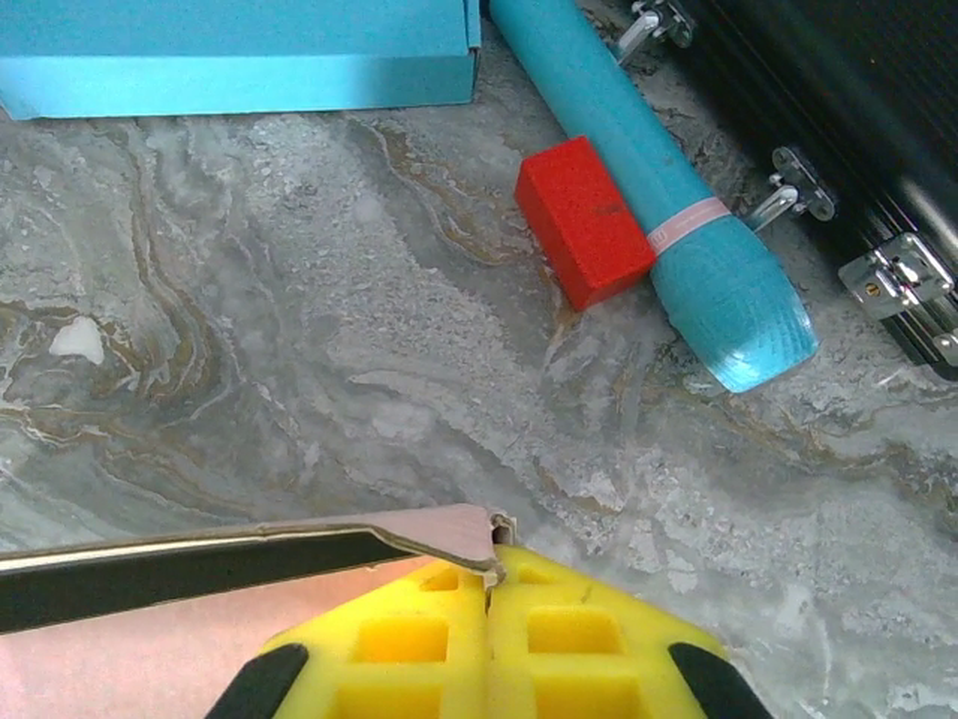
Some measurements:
If the jaws kept going straight ahead, would they pass within 2 inches of the teal tube at (726, 292)?
No

Could you work out how far sideways the hand needs to shift to line up with the blue box at (78, 59)? Round it. Spell it out.
Left by six inches

Forward gap along the tool axis between gripper tips and the red block at (571, 201)? Round it. Spell it out.
Six inches

left or right for the red block at (571, 201)
Right

Which one, up or down in the camera frame, makes the tool point straight at the red block at (571, 201)?
Up

What's the approach distance from the fingertips to the blue box at (78, 59)? Round it. Spell it out.
Seven inches

